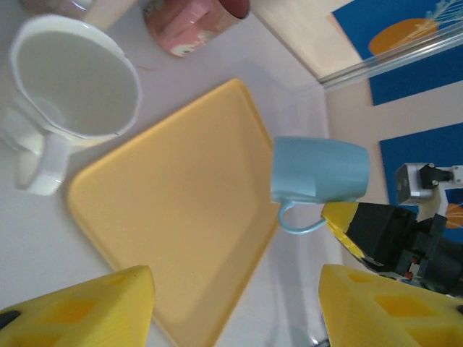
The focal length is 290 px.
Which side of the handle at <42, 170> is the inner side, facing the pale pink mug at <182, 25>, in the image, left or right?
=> right
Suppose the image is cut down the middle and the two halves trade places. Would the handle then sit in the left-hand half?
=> no
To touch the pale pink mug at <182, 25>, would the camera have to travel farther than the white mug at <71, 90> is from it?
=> yes
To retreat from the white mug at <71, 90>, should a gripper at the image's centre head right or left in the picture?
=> right
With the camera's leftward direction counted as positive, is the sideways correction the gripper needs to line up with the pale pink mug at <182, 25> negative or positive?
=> positive
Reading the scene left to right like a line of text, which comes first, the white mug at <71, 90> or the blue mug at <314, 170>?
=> the white mug
